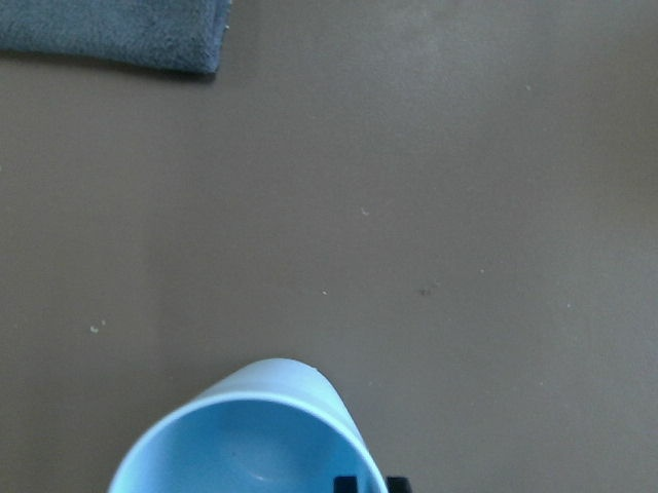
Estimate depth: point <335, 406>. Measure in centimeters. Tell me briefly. 19.5 cm from the camera.
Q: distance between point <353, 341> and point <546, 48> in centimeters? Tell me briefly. About 15.8 cm.
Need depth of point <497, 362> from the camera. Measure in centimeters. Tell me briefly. Its depth is about 21.0 cm.
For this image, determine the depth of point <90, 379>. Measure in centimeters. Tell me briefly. Looks like 21.0 cm.
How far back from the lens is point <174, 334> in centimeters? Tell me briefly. That's 21.0 cm.
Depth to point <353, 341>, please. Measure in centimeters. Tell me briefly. Depth: 21.0 cm.
